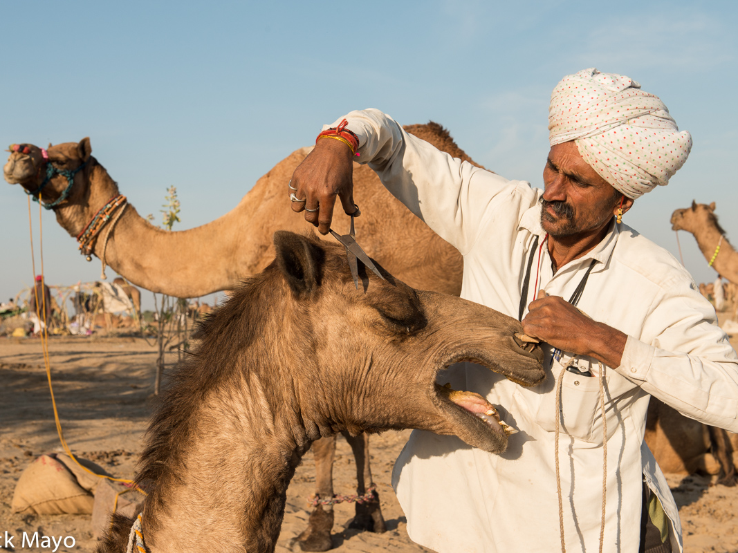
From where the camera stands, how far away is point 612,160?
7.36 ft

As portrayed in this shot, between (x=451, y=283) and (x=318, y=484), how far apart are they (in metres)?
1.87

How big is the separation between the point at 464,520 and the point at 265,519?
831mm

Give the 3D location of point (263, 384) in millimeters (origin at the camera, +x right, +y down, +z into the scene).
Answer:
(-361, 369, 2173)

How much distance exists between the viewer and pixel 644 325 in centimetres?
227

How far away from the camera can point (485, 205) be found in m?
2.64

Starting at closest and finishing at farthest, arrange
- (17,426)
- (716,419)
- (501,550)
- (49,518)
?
1. (716,419)
2. (501,550)
3. (49,518)
4. (17,426)

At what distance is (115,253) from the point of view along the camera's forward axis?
5620 mm

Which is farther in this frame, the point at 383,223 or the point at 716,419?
the point at 383,223

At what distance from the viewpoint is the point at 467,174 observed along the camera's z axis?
2701mm

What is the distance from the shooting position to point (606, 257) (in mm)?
2378

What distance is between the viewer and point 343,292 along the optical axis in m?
2.17

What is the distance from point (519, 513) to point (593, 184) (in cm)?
124

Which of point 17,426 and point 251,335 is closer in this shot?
point 251,335

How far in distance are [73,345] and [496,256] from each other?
18708 mm

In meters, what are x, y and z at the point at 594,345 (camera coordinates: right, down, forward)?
(0.69, 0.21, 1.97)

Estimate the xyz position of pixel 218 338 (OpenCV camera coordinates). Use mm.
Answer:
(-545, 224, 2304)

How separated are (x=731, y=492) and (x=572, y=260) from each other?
5523 millimetres

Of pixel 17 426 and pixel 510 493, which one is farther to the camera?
pixel 17 426

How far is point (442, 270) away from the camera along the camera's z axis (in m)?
4.93

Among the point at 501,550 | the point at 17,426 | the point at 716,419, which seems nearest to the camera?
the point at 716,419

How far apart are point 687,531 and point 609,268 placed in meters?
4.19

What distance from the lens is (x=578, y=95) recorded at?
7.59 feet
